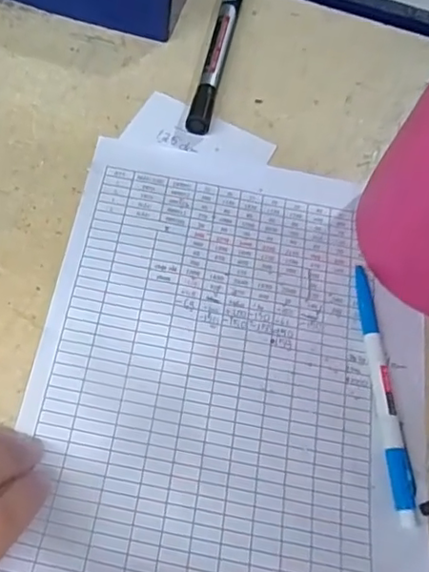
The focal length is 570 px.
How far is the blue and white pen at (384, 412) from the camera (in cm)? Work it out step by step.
Edge pixels: (361, 266), (410, 528)
Real size across the line of sight ≈ 14.2 cm
Apparent size = √((410 - 361)² + (528 - 266)²) = 267 px
Depth = focal length · real size / apparent size = 570 · 14.2 / 267 = 30.3 cm
